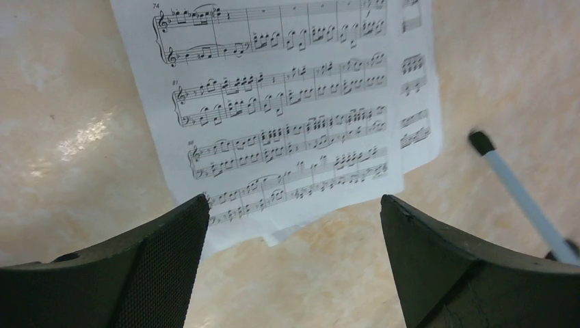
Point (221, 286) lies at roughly 268 millimeters from the camera.
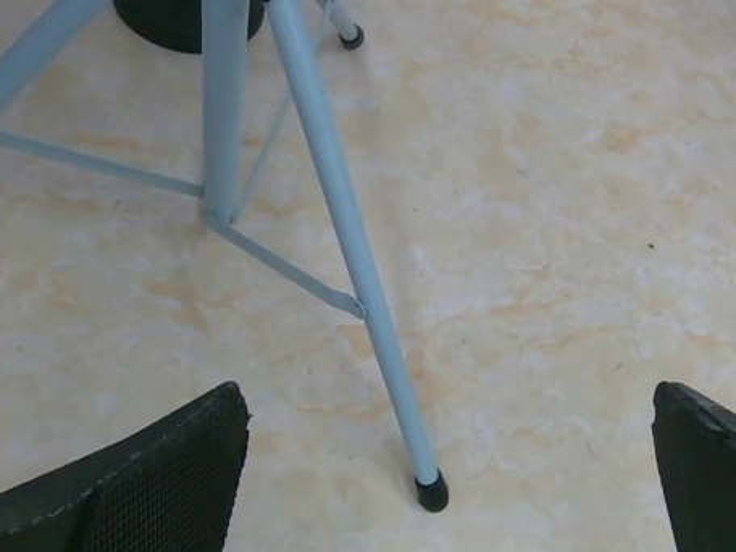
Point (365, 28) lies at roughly 603 millimeters from the camera.
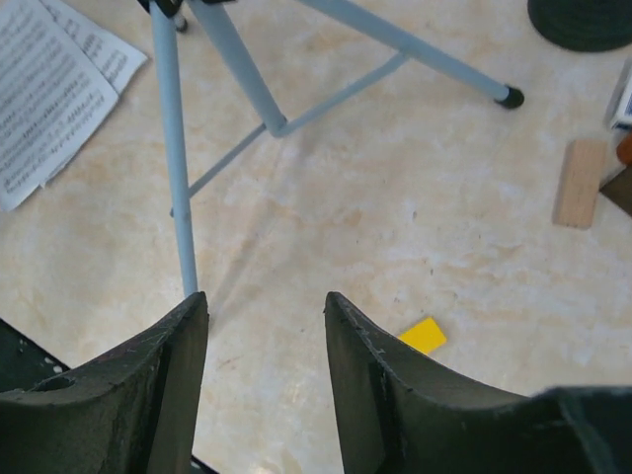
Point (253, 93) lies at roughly 339 millimeters from the camera.
